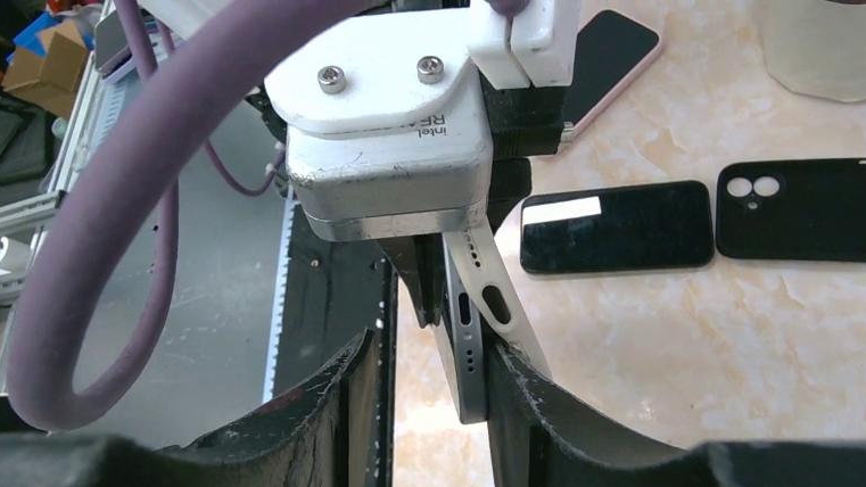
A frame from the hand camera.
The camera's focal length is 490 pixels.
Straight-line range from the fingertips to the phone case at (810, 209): 342 mm.
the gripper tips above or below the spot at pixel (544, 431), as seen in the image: Above.
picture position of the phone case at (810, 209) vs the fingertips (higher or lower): Higher.
